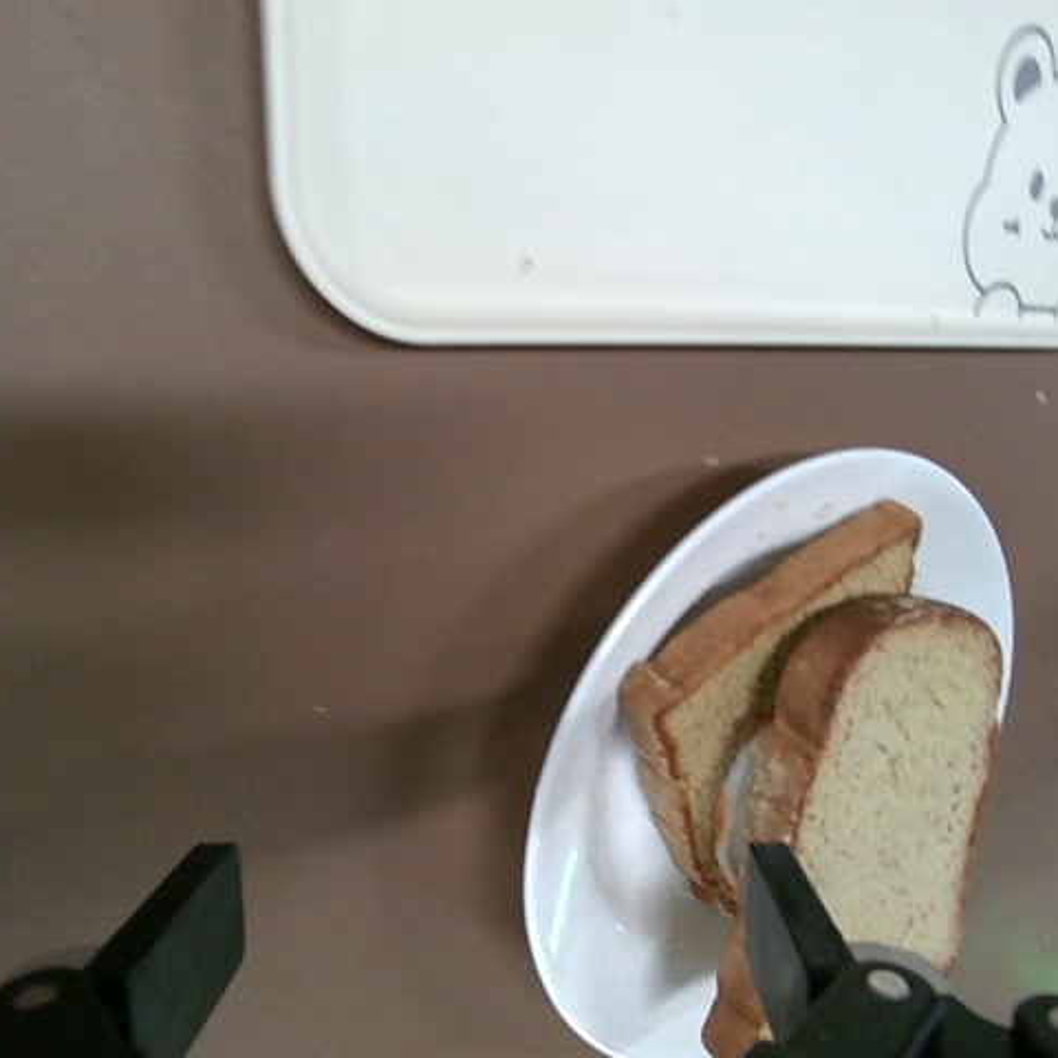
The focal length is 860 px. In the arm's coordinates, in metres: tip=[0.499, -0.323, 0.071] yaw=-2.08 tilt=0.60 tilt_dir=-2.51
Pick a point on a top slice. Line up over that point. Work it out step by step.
Top slice: at (697, 699)
Where the gripper would land: (357, 698)
Offset right in the image ≈ 0.085 m
Offset up in the image ≈ -0.008 m
Image right, in the arm's axes = (cos(yaw), sin(yaw)) = (cos(-2.08), sin(-2.08)) = (-0.487, -0.873)
Image up, in the arm's axes = (-sin(yaw), cos(yaw)) = (0.873, -0.487)
Move = offset right × image right + offset up × image up = 0.085 × (-0.487, -0.873) + (-0.008) × (0.873, -0.487) = (-0.048, -0.070) m
Goal = tip + move = (0.499, -0.323) + (-0.048, -0.070) = (0.451, -0.393) m
Distance to move = √((-0.048)² + (-0.070)²) = 0.085 m
Lined up before the move (within 0.02 m)? 0.085 ≥ 0.02, so no
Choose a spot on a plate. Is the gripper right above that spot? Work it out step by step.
Plate: at (622, 942)
Where the gripper would land: (357, 698)
Offset right in the image ≈ 0.075 m
Offset up in the image ≈ -0.105 m
Image right, in the arm's axes = (cos(yaw), sin(yaw)) = (cos(-2.08), sin(-2.08)) = (-0.487, -0.873)
Image up, in the arm's axes = (-sin(yaw), cos(yaw)) = (0.873, -0.487)
Move = offset right × image right + offset up × image up = 0.075 × (-0.487, -0.873) + (-0.105) × (0.873, -0.487) = (-0.128, -0.014) m
Goal = tip + move = (0.499, -0.323) + (-0.128, -0.014) = (0.371, -0.337) m
Distance to move = √((-0.128)² + (-0.014)²) = 0.129 m
Lined up (within 0.02 m)? 0.129 ≥ 0.02, so no
